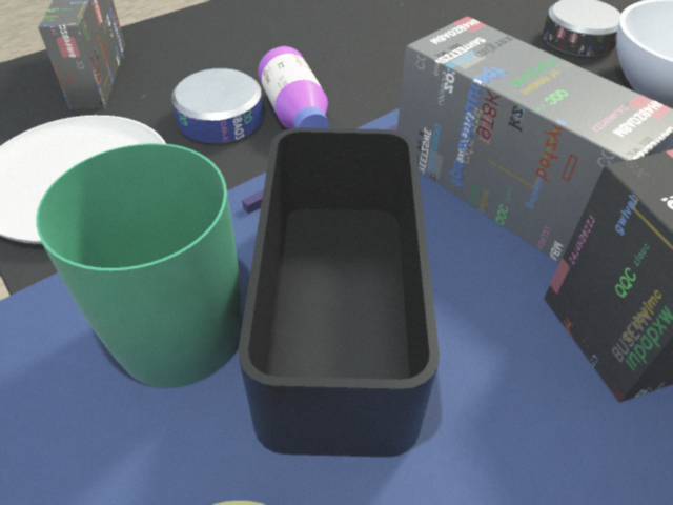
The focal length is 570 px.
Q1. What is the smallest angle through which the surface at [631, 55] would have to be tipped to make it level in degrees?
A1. 76

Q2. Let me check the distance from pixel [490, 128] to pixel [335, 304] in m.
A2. 0.178

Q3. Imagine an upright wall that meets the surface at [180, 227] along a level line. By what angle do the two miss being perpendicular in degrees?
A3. 87

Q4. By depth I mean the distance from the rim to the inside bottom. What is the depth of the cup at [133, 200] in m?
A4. 0.126

